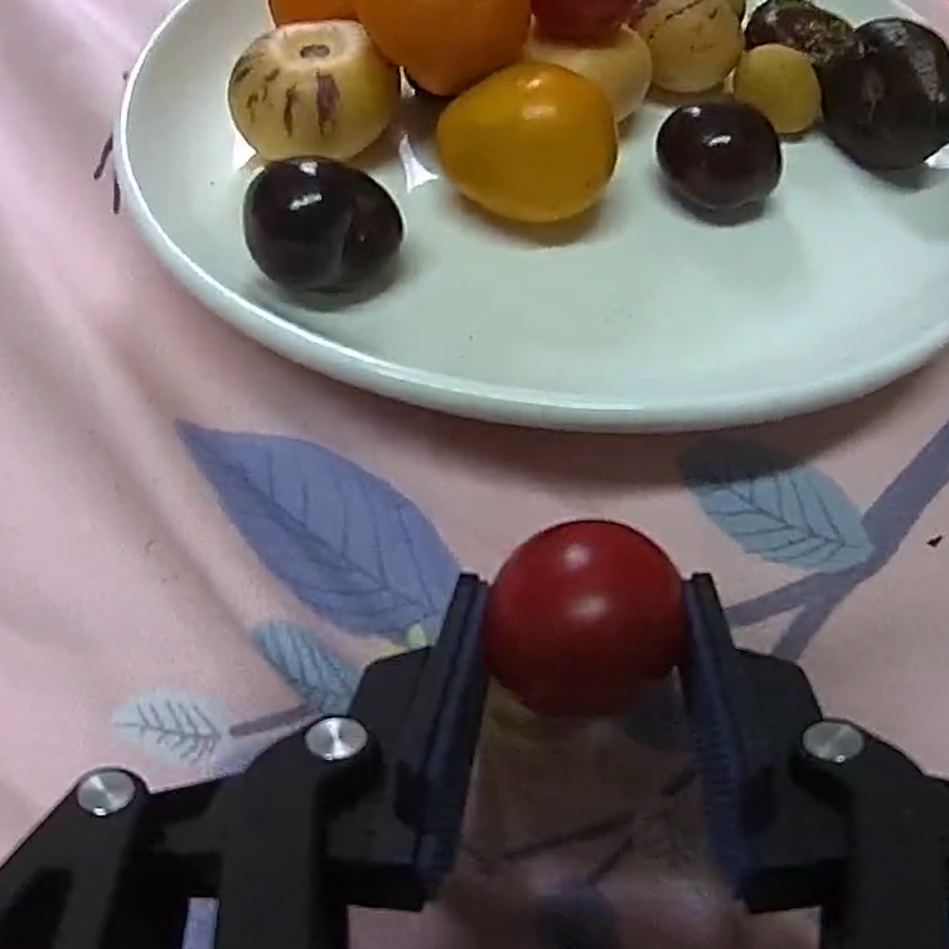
Would lifting the glossy dark plum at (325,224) straight up in the picture leave it on the right side of the image? Answer: no
If the red tomato at (584,623) were exchanged with the glossy dark plum, would the red tomato at (584,623) have to travel rightward in the camera's view? Answer: no
From which side should air be blown at the white plate at (647,322) to move it toward the photo's middle, left or right? Answer: right
